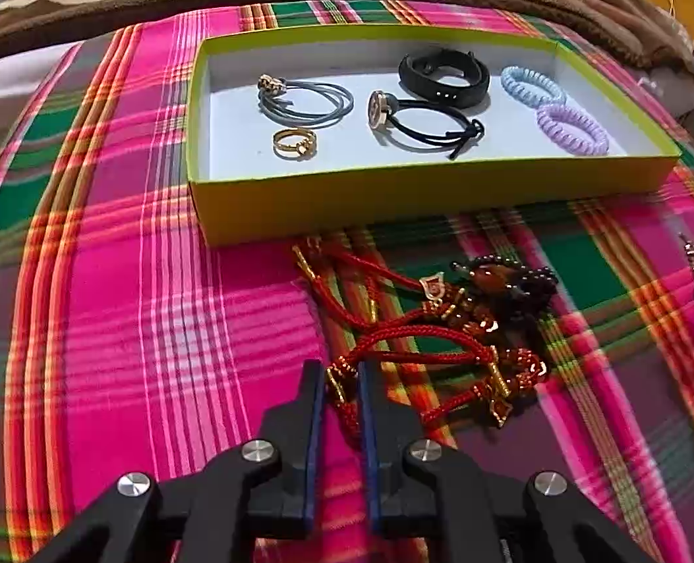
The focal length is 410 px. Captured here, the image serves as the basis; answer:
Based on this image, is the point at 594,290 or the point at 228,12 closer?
the point at 594,290

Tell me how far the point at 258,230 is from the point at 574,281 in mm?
138

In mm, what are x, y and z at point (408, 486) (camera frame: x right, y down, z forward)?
(13, 42, 75)

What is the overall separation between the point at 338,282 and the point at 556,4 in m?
0.668

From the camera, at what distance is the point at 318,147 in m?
0.193

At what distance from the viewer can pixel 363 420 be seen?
0.096 meters

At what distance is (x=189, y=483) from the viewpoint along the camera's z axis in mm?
73

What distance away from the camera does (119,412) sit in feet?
0.377

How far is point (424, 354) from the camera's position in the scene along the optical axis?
13.4cm

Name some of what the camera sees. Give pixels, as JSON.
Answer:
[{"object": "red cord bracelet", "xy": [415, 341]}]

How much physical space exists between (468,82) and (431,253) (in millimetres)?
164

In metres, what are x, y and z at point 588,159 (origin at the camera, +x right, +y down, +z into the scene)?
(0.116, -0.057, 0.162)

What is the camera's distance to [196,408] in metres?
0.120

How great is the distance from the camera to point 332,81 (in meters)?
0.234

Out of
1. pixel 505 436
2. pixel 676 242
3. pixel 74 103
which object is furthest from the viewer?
pixel 74 103

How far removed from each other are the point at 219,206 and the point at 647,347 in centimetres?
18.9

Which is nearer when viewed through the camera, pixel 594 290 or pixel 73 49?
pixel 594 290

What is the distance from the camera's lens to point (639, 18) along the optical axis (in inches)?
23.64
